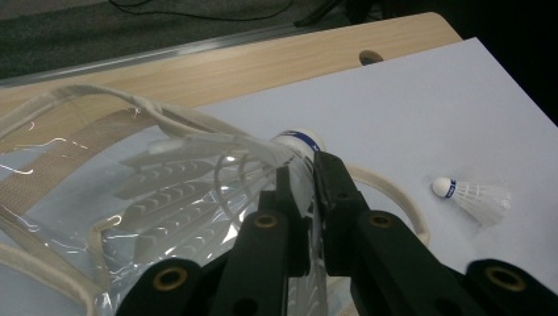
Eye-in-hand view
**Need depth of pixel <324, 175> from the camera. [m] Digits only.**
0.092

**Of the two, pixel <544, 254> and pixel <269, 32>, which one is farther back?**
pixel <269, 32>

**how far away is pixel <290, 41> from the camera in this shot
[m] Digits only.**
0.465

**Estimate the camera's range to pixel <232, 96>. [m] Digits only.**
0.394

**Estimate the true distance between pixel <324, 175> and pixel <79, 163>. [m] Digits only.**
0.227

